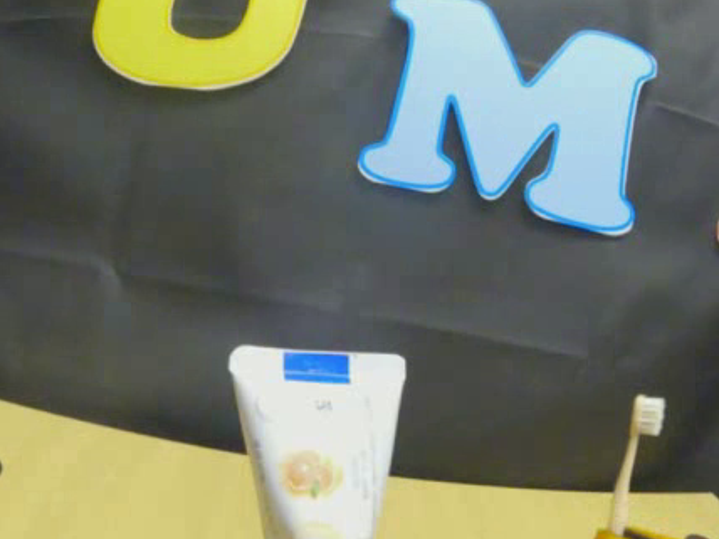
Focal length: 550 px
With pixel (111, 440) set to zero depth, pixel (701, 351) sits at 24.6cm.
From the look of it, pixel (178, 182) is 73.7cm from the camera.
From the look of it, the white toothpaste tube at (316, 467) is 10.0cm from the camera.
Relative to the camera, pixel (634, 341) sits at a depth of 83.7cm.
Looking through the camera, pixel (296, 15) is about 71.0cm away.
